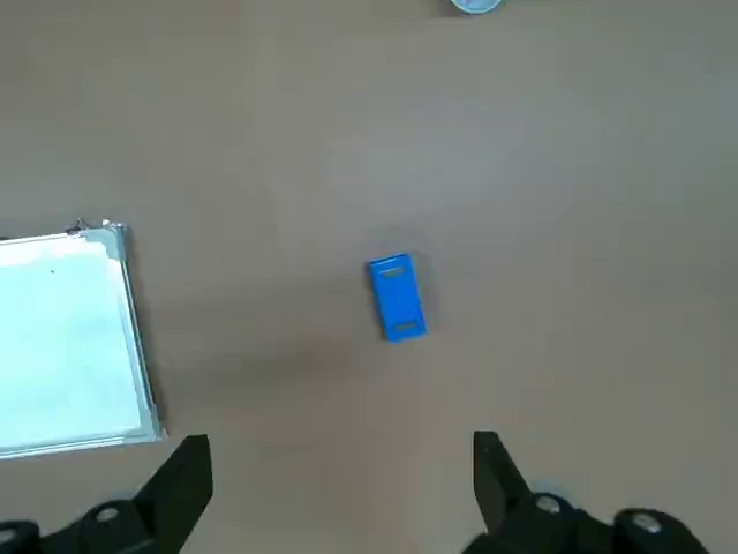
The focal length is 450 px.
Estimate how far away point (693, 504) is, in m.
0.652
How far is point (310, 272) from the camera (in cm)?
59.7
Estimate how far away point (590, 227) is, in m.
0.597
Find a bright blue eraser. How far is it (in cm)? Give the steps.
Position in the image: (396, 297)
Edges: (387, 256), (406, 339)
Apparent size = sqrt((406 - 387)^2 + (339 - 256)^2) = 85 px
Physical size ≈ 11.1 cm
Distance from the camera = focal length * physical size / apparent size = 450 * 11.1 / 85 = 58.8 cm
